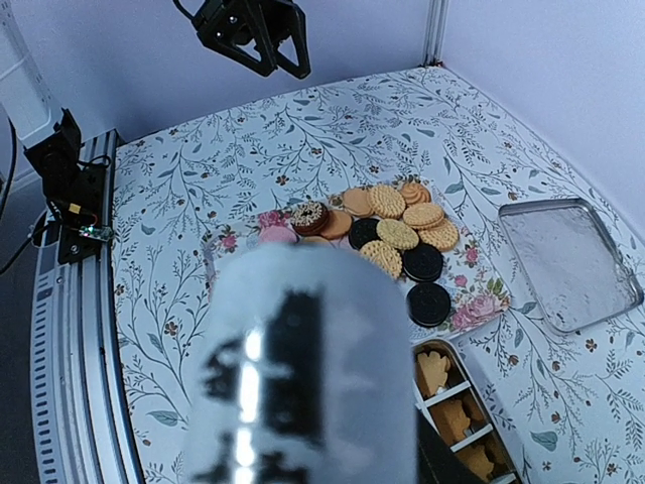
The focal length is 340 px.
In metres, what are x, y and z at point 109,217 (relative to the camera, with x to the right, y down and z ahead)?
(-0.304, -0.032, 0.422)

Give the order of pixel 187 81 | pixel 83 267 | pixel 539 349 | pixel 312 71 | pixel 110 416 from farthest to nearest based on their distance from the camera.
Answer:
pixel 312 71, pixel 187 81, pixel 83 267, pixel 539 349, pixel 110 416

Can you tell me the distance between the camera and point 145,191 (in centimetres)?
45.5

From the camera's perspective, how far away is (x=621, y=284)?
332mm

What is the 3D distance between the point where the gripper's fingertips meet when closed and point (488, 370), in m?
0.263

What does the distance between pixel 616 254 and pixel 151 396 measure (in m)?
0.597

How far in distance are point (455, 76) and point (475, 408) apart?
0.670m

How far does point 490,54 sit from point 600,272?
18.69 inches

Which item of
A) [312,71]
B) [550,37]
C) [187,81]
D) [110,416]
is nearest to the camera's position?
[110,416]

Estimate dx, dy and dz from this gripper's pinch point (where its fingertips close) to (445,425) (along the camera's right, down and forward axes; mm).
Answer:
(100, 101, 151)

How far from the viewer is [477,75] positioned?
629 millimetres

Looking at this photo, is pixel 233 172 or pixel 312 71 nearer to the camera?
pixel 233 172

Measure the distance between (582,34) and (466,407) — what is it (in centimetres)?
56.4

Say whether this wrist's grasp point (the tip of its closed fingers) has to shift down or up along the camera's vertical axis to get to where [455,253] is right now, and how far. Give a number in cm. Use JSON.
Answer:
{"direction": "up", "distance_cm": 3.7}

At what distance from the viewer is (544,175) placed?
0.458 metres

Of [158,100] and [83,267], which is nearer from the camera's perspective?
[83,267]

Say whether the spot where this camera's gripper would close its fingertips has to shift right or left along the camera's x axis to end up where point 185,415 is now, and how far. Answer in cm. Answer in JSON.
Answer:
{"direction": "left", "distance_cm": 12.8}

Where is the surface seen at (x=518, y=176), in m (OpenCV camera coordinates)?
(0.294, -0.095, 0.456)

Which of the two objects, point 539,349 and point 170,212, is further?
point 170,212

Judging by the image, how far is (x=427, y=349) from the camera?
271 mm

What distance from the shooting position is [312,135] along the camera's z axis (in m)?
0.516

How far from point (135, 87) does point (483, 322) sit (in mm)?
671

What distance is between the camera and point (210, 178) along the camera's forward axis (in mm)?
462

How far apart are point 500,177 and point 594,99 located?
0.229 metres

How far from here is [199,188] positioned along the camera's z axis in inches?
17.81

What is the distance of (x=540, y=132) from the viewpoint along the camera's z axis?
0.534 metres

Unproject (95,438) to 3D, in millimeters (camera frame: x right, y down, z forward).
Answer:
(-226, 196, 249)
